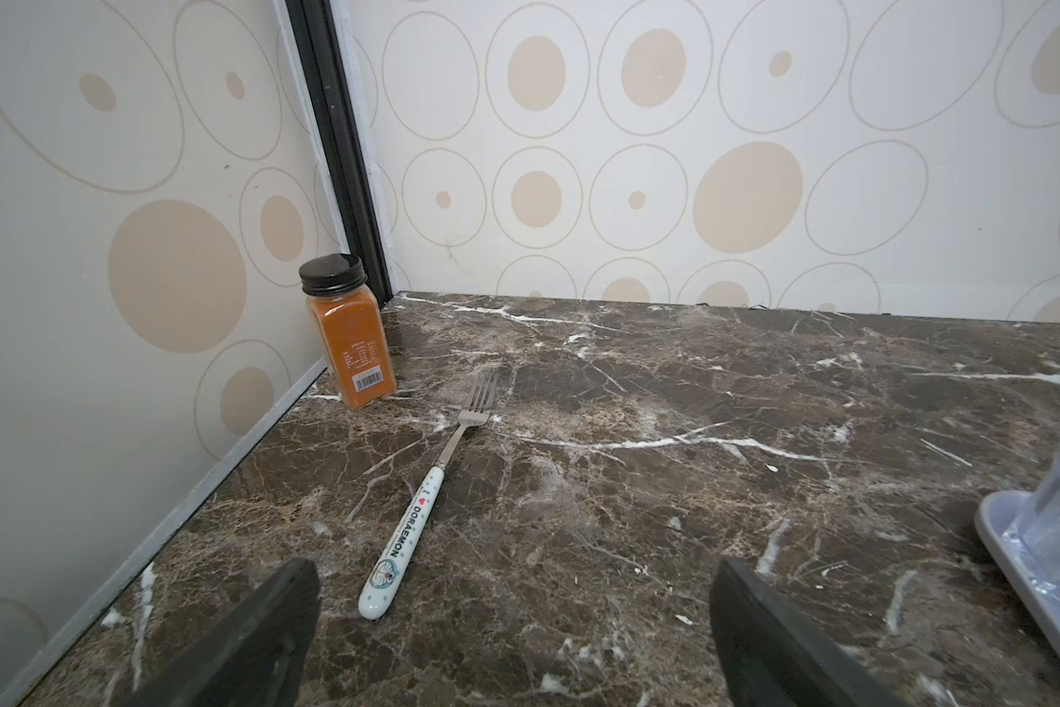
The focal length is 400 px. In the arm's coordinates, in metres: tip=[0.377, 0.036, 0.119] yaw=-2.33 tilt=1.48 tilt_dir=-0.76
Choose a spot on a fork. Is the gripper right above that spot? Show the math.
Fork: pixel (386, 575)
Going straight down, the gripper lands: below the picture
Offset right in the picture ≈ -0.066 m
Offset up in the picture ≈ 0.065 m
Picture right, in the arm's axes = (cos(yaw), sin(yaw)) = (cos(-2.33), sin(-2.33)) = (-0.688, -0.725)
Picture up, in the arm's axes = (-sin(yaw), cos(yaw)) = (0.725, -0.688)
Move = offset right × picture right + offset up × picture up = -0.066 × (-0.688, -0.725) + 0.065 × (0.725, -0.688) = (0.093, 0.003) m
Goal = tip + move = (0.377, 0.036) + (0.093, 0.003) = (0.470, 0.039) m
Length of the move = √(0.093² + 0.003²) = 0.093 m
Lined up (within 0.02 m)? 0.093 ≥ 0.02, so no
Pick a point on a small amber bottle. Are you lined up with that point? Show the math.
Small amber bottle: pixel (343, 302)
Going straight down, the gripper lands: below the picture
Offset right in the picture ≈ -0.117 m
Offset up in the picture ≈ 0.205 m
Picture right, in the arm's axes = (cos(yaw), sin(yaw)) = (cos(-2.33), sin(-2.33)) = (-0.688, -0.725)
Picture up, in the arm's axes = (-sin(yaw), cos(yaw)) = (0.725, -0.688)
Move = offset right × picture right + offset up × picture up = -0.117 × (-0.688, -0.725) + 0.205 × (0.725, -0.688) = (0.229, -0.056) m
Goal = tip + move = (0.377, 0.036) + (0.229, -0.056) = (0.606, -0.020) m
Length of the move = √(0.229² + (-0.056)²) = 0.236 m
Lined up (within 0.02 m)? 0.236 ≥ 0.02, so no
